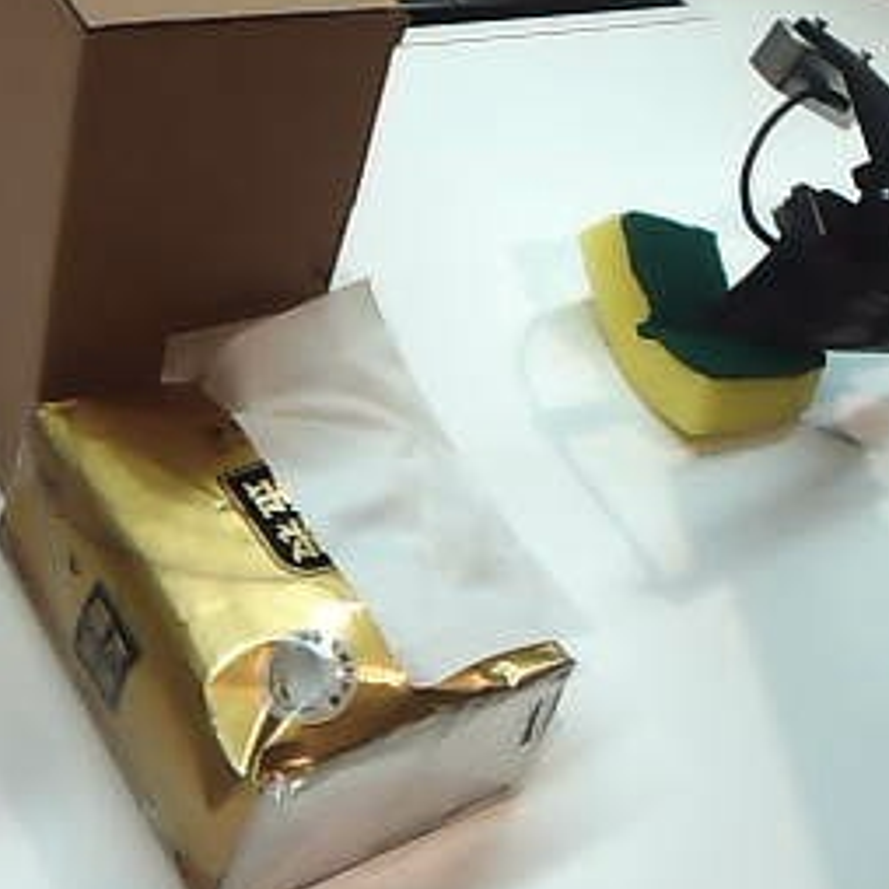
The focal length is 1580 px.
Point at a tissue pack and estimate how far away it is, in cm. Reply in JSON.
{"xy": [285, 754], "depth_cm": 37.2}
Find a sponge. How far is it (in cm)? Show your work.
Position in the image: (659, 271)
Opposite edges: (595, 228), (774, 425)
Size in the image = sqrt((774 - 595)**2 + (425 - 228)**2) = 266 px
Real size ~ 10.5 cm
Depth = focal length * real size / size in the image = 1580 * 10.5 / 266 = 62.4 cm
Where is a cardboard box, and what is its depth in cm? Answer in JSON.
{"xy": [75, 54], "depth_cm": 37.8}
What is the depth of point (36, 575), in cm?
43.9
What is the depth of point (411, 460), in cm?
45.9
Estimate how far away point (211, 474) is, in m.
0.42
